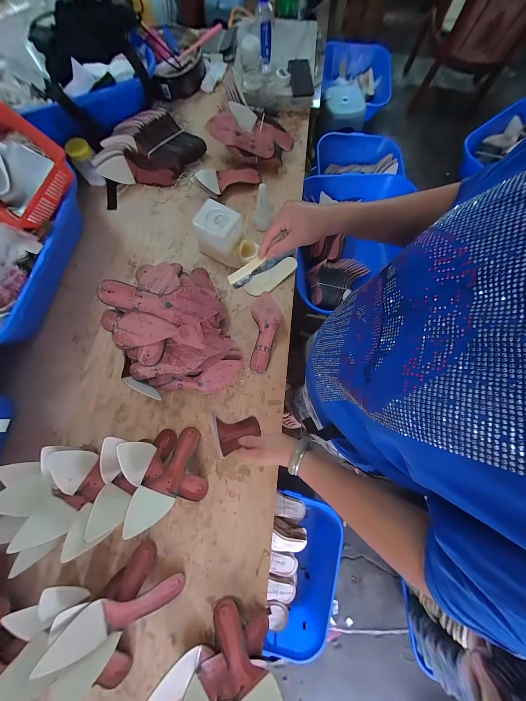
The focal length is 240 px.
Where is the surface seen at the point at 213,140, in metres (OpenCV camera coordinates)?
(-0.164, -0.698, 0.779)

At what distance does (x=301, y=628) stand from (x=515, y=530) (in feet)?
4.930

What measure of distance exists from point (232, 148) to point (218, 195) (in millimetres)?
153

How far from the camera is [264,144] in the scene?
77.8 centimetres

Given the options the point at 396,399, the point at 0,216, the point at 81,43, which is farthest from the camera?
the point at 81,43

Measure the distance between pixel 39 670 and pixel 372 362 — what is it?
0.776m

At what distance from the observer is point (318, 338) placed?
0.409 meters

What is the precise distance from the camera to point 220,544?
59.2cm

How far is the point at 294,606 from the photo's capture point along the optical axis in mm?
1135

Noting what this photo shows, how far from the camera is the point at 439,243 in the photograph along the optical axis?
0.207 metres

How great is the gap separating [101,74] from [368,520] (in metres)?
1.201

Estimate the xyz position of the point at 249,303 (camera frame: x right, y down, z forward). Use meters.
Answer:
(-0.041, -0.148, 0.737)

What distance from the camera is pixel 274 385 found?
26.65 inches

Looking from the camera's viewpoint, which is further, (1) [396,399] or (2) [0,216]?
(2) [0,216]

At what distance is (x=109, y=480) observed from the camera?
530mm

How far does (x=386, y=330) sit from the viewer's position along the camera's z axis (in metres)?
0.238

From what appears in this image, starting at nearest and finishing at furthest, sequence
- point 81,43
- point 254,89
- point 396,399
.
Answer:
point 396,399
point 81,43
point 254,89

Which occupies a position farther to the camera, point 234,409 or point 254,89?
point 254,89

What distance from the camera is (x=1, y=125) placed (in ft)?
1.979

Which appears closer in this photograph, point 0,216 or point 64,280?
point 0,216

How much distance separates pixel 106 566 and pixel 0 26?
4.923 feet

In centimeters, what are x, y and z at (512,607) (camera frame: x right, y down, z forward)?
(16.6, 17.1, 15.7)

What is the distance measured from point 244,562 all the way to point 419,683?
138.6cm
